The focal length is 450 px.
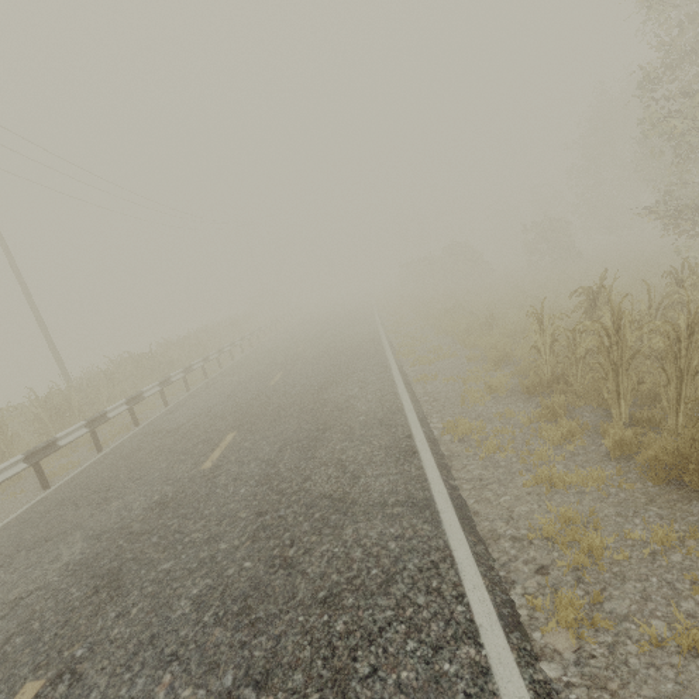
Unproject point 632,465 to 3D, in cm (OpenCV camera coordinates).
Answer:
(328, 136, 498)

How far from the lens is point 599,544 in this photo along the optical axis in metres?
3.75

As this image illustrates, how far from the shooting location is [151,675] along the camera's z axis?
132 inches

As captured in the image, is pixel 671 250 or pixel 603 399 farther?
pixel 671 250

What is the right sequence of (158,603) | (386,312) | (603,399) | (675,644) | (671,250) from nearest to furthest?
(675,644), (158,603), (603,399), (671,250), (386,312)

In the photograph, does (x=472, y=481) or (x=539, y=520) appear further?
(x=472, y=481)

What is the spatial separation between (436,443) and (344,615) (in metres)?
3.66

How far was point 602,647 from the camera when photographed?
2.89 m

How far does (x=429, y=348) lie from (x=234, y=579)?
11.0 meters

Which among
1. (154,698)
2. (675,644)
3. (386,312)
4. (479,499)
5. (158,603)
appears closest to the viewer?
(675,644)

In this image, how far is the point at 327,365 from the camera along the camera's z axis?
14412mm

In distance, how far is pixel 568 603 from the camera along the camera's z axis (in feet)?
10.4

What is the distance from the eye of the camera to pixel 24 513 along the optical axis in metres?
7.99

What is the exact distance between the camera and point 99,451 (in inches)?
453

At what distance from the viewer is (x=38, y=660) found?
3.85 m

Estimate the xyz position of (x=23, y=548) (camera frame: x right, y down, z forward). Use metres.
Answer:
(-4.56, 2.82, 6.37)

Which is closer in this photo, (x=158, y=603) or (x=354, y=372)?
(x=158, y=603)

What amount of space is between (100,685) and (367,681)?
6.93 ft

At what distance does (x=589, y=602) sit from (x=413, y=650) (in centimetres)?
144

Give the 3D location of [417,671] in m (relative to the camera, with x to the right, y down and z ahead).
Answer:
(0.46, 2.18, 2.87)

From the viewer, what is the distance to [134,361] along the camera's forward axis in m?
18.0

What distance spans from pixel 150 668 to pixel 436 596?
2.31 meters
